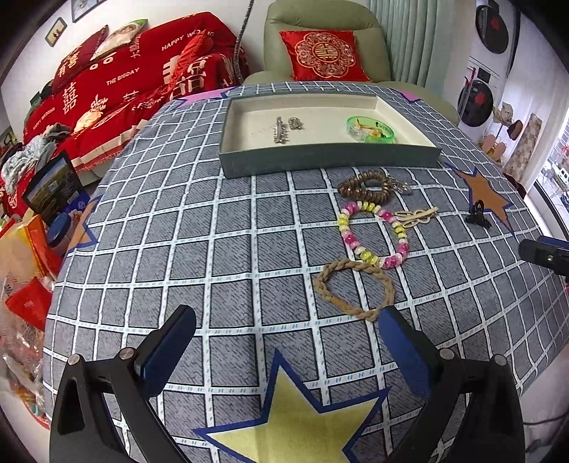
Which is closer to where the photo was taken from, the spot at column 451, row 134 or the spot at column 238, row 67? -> The spot at column 451, row 134
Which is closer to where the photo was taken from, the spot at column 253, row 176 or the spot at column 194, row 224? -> The spot at column 194, row 224
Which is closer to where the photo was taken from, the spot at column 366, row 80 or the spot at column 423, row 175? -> The spot at column 423, row 175
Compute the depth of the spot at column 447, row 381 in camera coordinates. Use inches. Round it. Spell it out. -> Two inches
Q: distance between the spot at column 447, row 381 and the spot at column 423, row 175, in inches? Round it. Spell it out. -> Eleven inches
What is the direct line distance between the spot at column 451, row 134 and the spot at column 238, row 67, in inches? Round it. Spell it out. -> Thirty-four inches
